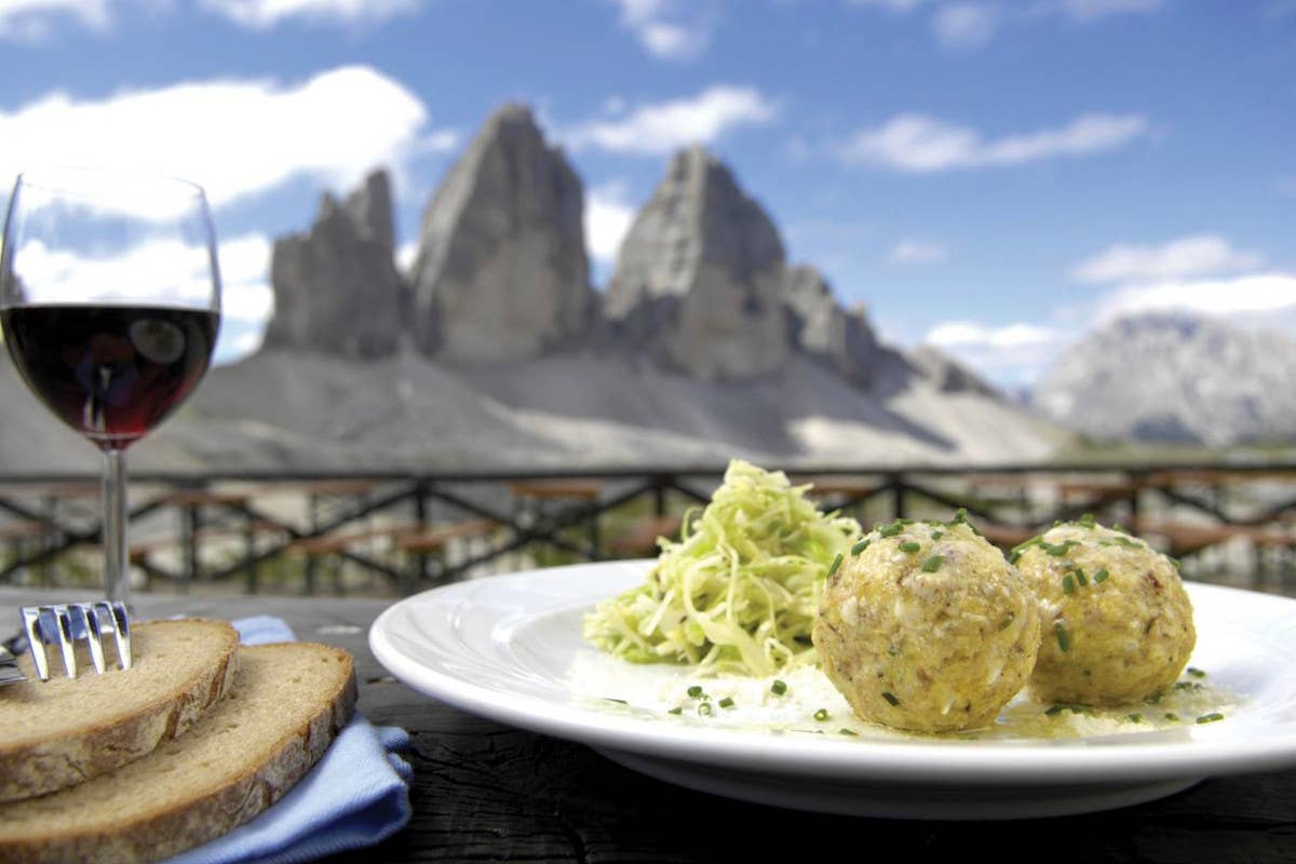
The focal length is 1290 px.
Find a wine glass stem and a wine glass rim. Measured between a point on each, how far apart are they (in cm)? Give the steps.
Wine glass stem: at (115, 527), depth ≈ 41.0 cm
Wine glass rim: at (84, 190), depth ≈ 43.3 cm
Offset across the image ≈ 11.3 cm
Depth offset = 43.3 - 41.0 = 2.3 cm
Straight-line distance = sqrt(offset across the image^2 + depth offset^2) = sqrt(11.3^2 + 2.3^2) = 11.5 cm
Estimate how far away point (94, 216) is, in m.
0.437
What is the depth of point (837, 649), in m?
0.362
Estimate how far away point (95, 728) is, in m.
0.295
